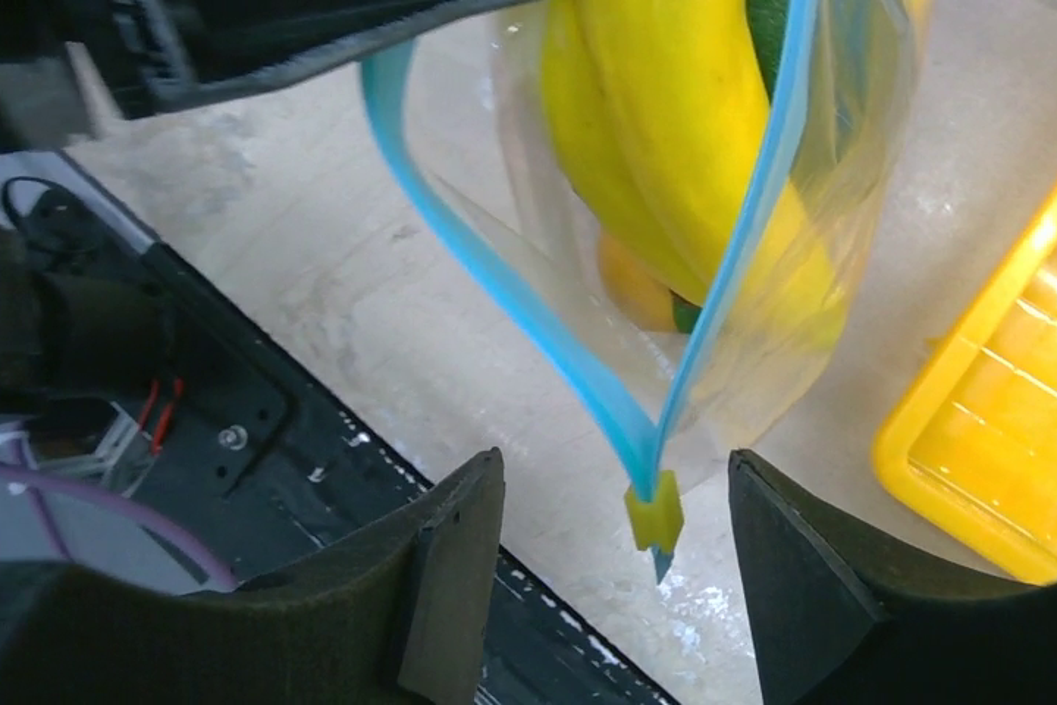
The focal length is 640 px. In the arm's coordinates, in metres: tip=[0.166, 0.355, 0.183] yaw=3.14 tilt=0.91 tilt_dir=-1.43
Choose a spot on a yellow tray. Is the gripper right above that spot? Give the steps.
Yellow tray: at (1054, 444)
Going straight down, the gripper lands at: (681, 441)
Gap right in the picture: about 0.167 m
Gap up in the picture: about 0.000 m
Picture right, in the arm's axes = (cos(yaw), sin(yaw)) = (cos(3.14), sin(3.14)) = (-1.000, 0.002)
Picture up, in the arm's axes = (-sin(yaw), cos(yaw)) = (-0.002, -1.000)
Move = gap right * picture right + gap up * picture up = 0.167 * (-1.000, 0.002) + 0.000 * (-0.002, -1.000) = (-0.167, 0.000) m
Target = tip + move = (0.166, 0.355) + (-0.167, 0.000) = (-0.001, 0.355) m
Distance to move = sqrt((-0.167)^2 + 0.000^2) = 0.167 m
Lined up (within 0.02 m)? 0.167 >= 0.02, so no
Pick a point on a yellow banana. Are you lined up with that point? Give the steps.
Yellow banana: at (583, 140)
Going straight down, the gripper lands at: (681, 441)
Gap right in the picture: about -0.008 m
Gap up in the picture: about 0.080 m
Picture right, in the arm's axes = (cos(yaw), sin(yaw)) = (cos(3.14), sin(3.14)) = (-1.000, 0.002)
Picture up, in the arm's axes = (-sin(yaw), cos(yaw)) = (-0.002, -1.000)
Move = gap right * picture right + gap up * picture up = -0.008 * (-1.000, 0.002) + 0.080 * (-0.002, -1.000) = (0.008, -0.080) m
Target = tip + move = (0.166, 0.355) + (0.008, -0.080) = (0.174, 0.275) m
Distance to move = sqrt(0.008^2 + (-0.080)^2) = 0.080 m
Lined up (within 0.02 m)? 0.080 >= 0.02, so no
